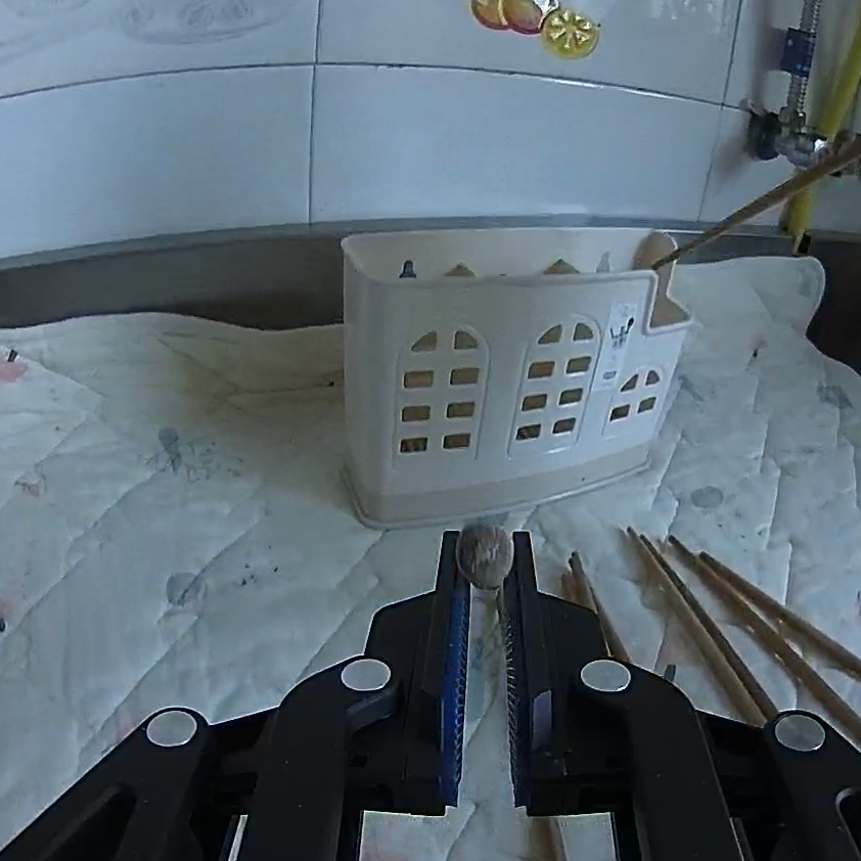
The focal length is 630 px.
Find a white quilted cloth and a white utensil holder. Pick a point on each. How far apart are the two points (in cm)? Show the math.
White quilted cloth: pixel (134, 531), depth ≈ 29.8 cm
White utensil holder: pixel (503, 382), depth ≈ 30.8 cm
Difference in the image plane ≈ 21.6 cm
Depth difference = 30.8 − 29.8 = 1.0 cm
Total distance = √(difference in the image plane² + depth difference²) = √(21.6² + 1.0²) = 21.6 cm
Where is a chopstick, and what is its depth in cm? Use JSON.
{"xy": [753, 595], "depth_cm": 31.1}
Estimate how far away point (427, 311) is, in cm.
27.2
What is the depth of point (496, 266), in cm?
34.0
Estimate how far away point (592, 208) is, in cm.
48.3
